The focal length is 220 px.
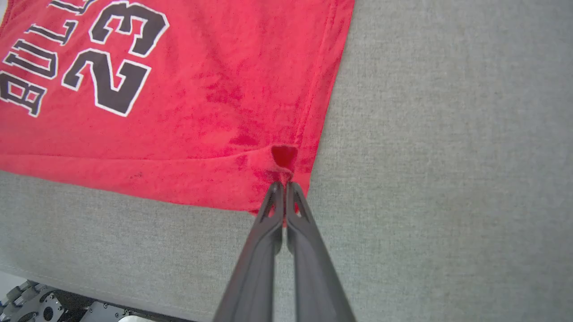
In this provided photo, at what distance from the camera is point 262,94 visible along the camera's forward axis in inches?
6.04

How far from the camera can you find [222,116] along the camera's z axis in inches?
5.94

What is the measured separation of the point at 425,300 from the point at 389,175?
75 mm

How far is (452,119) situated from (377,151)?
5.2cm

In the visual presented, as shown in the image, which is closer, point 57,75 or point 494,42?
point 494,42

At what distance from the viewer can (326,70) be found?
0.15 meters

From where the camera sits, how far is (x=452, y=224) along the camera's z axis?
13.0 centimetres

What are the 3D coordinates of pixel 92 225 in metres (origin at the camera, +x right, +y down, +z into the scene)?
(-0.145, 0.049, 0.163)

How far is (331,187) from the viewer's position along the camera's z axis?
14.1 cm

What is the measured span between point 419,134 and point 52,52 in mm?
309

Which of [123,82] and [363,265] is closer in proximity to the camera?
[363,265]

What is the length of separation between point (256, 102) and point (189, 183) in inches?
2.73

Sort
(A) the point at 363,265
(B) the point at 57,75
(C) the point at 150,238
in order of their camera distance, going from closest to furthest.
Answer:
(A) the point at 363,265
(C) the point at 150,238
(B) the point at 57,75

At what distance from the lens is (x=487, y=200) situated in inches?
5.13

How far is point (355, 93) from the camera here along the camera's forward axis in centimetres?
14.8

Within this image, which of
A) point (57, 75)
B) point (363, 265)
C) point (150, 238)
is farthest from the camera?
point (57, 75)

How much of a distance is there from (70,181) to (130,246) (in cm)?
7.1

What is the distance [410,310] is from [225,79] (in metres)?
0.19

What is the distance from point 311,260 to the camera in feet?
0.21

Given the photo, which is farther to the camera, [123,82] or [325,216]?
[123,82]

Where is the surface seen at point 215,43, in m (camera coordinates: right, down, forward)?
(-0.052, -0.088, 0.164)

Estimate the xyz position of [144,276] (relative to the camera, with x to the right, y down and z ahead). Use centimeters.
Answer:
(-9.8, 8.1, 15.2)

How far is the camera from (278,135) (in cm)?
14.7
